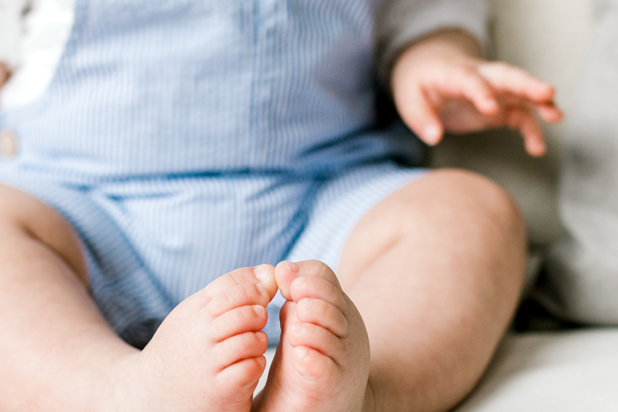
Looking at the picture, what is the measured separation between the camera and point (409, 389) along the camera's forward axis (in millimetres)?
540

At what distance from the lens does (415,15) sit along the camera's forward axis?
2.87 feet

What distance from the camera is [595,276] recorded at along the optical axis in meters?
0.75

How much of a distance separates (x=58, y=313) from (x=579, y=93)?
1.56ft

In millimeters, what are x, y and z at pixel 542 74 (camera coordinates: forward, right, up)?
(907, 214, 120)

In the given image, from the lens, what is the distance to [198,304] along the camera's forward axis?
462 millimetres

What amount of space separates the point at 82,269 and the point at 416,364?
0.86 feet

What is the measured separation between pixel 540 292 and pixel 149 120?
1.16ft

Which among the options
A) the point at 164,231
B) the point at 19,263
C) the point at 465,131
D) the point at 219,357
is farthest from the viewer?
the point at 465,131

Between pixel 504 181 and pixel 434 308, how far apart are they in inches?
13.1

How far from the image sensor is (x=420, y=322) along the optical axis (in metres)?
0.58

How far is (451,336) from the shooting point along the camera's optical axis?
58 cm

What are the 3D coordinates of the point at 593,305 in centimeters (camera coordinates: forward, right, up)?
(75, 22, -8)

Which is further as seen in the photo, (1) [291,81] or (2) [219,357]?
(1) [291,81]

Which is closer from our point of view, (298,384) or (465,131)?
(298,384)

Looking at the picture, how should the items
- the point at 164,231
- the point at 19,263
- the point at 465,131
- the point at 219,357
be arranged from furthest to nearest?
the point at 465,131 > the point at 164,231 > the point at 19,263 > the point at 219,357

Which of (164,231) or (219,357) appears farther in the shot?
(164,231)

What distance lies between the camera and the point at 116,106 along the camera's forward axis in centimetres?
75

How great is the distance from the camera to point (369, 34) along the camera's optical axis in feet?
2.71

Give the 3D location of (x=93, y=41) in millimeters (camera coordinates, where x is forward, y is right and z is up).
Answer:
(765, -173, 132)

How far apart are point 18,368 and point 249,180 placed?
28 centimetres

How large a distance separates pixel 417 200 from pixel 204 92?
0.64ft

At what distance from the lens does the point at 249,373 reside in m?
0.44
